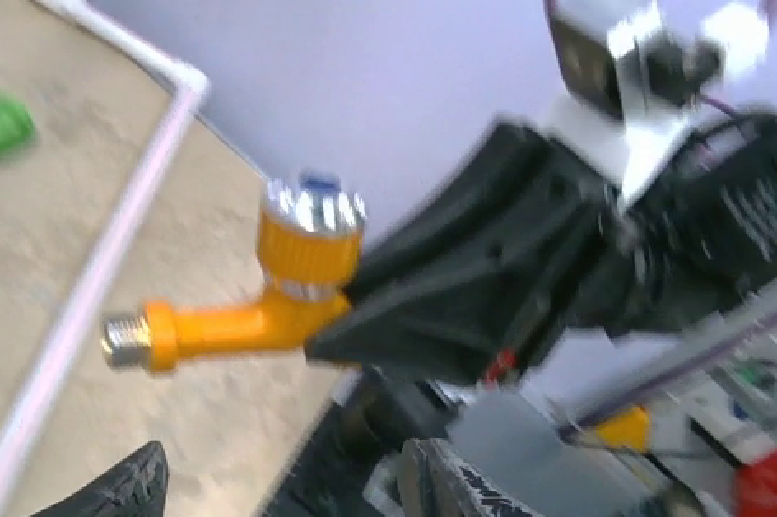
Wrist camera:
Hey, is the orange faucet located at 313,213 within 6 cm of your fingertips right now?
No
